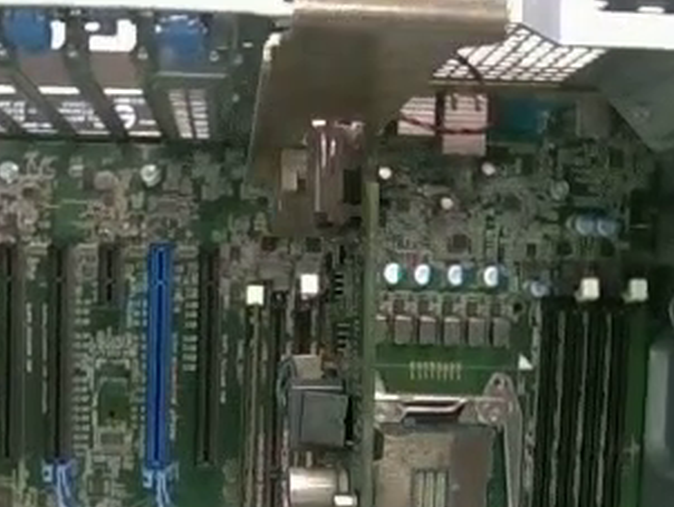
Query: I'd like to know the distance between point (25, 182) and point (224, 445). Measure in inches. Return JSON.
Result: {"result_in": 5.4}
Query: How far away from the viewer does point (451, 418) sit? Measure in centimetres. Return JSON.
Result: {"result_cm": 37.0}
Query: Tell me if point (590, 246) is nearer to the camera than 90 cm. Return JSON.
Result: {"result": true}
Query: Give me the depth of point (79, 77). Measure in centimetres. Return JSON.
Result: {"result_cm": 26.9}
